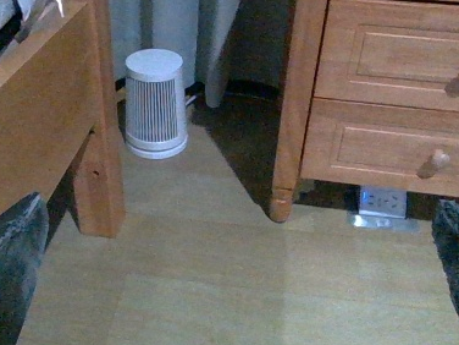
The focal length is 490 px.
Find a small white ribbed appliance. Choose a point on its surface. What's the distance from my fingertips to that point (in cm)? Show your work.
Where the fingertips would meet: pixel (238, 214), depth ≈ 10.2 cm
Small white ribbed appliance: pixel (156, 135), depth ≈ 97.6 cm
Forward = object depth - fingertip depth = 97.6 - 10.2 = 87.4 cm
Right of the fingertips ≈ -8.7 cm
Down from the fingertips ≈ 2.5 cm
Straight-line distance = √(forward² + right² + down²) = √(87.4² + (-8.7)² + 2.5²) = 87.9 cm
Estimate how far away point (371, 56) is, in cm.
63.2
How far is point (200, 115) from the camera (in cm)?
111.8
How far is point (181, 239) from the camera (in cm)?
80.3
